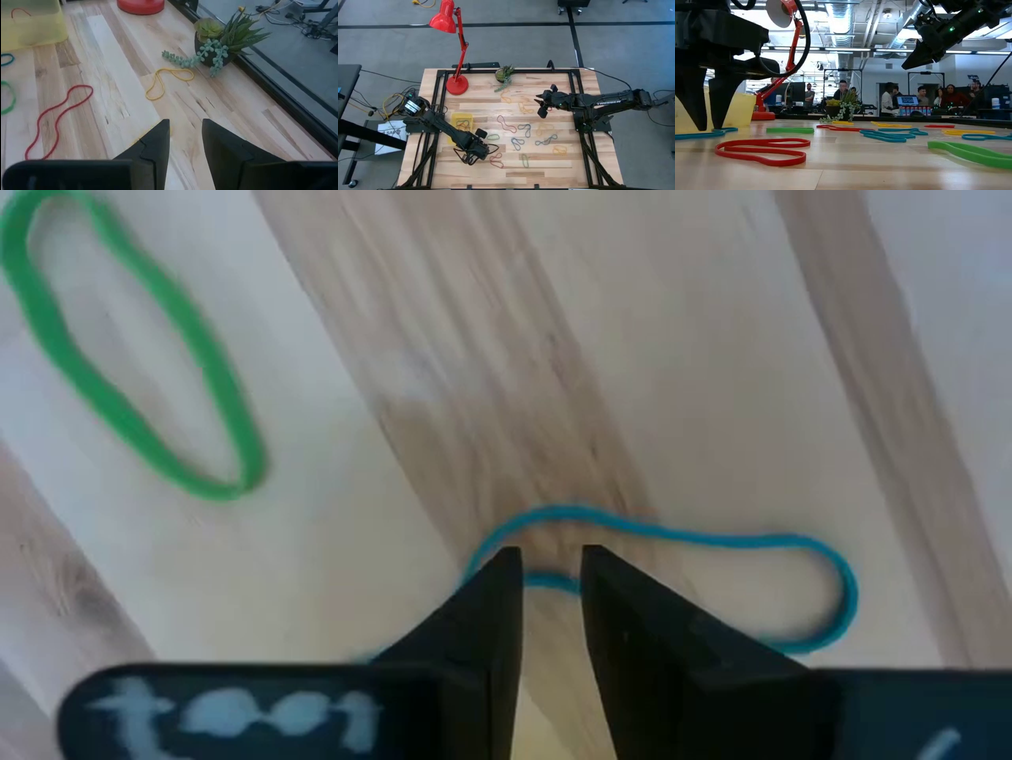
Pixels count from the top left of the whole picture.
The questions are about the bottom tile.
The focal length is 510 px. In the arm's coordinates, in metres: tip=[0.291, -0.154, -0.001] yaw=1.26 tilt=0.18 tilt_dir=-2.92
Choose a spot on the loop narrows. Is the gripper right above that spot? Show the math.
Loop narrows: at (543, 582)
Going straight down, the gripper lands at: (556, 558)
Error right in the image ≈ -0.002 m
Error up in the image ≈ -0.006 m
Image right, in the arm's axes = (cos(yaw), sin(yaw)) = (cos(1.26), sin(1.26)) = (0.306, 0.952)
Image up, in the arm's axes = (-sin(yaw), cos(yaw)) = (-0.952, 0.306)
Move = error right × image right + error up × image up = -0.002 × (0.306, 0.952) + (-0.006) × (-0.952, 0.306) = (0.005, -0.004) m
New position = tip + move = (0.291, -0.154) + (0.005, -0.004) = (0.296, -0.158) m
Length of the move = √(0.005² + (-0.004)²) = 0.006 m
Lined up (within 0.02 m)? 0.006 < 0.02, so yes
